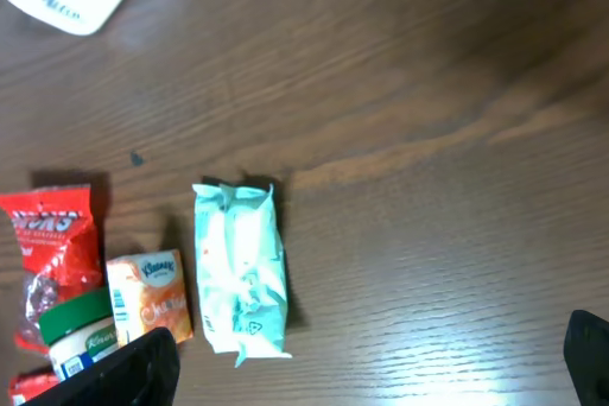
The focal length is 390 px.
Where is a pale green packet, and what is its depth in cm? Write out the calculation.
Pixel: (239, 245)
Edges: (235, 188), (246, 357)
Apparent size = √((246 − 235)² + (357 − 188)²) = 169 px
True size ≈ 12.3 cm
Depth = focal length × true size / apparent size = 390 × 12.3 / 169 = 28.4 cm
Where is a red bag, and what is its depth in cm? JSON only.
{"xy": [49, 211], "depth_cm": 34.1}
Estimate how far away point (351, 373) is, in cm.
27.0
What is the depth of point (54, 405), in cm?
6.1
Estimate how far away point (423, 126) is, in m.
0.245
